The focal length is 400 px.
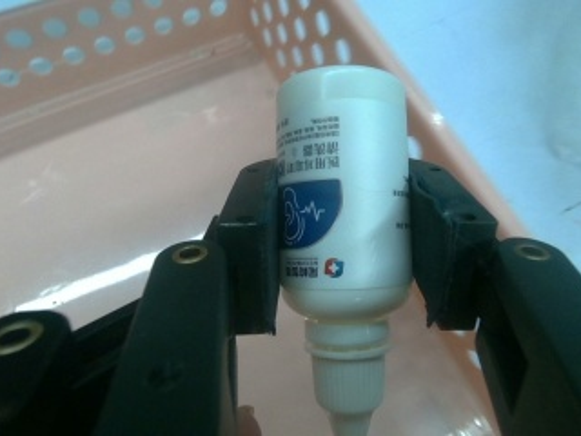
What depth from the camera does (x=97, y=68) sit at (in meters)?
0.20

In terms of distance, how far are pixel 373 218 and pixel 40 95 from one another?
0.627 feet

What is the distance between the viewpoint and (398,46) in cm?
22.9

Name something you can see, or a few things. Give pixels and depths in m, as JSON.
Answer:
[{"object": "bottle", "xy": [344, 173], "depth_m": 0.091}, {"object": "basket floor", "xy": [100, 202], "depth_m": 0.192}]

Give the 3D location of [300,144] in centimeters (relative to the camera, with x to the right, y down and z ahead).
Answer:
(0.3, -1.8, 9.5)

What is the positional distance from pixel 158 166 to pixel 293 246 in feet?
0.41

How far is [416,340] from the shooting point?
17.1 cm

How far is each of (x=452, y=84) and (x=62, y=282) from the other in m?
0.22

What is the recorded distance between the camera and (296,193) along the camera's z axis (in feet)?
0.32

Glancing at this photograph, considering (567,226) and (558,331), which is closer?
(558,331)

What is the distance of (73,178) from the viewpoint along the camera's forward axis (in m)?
0.20

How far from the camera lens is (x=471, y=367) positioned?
15.5 centimetres

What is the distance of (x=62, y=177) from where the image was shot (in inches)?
7.74

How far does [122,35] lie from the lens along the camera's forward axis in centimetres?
19.6

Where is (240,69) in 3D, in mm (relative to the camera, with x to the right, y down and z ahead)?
(-27, -81, 218)

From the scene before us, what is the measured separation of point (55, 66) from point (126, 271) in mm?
104

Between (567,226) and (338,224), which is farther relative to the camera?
(567,226)

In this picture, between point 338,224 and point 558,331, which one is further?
point 338,224
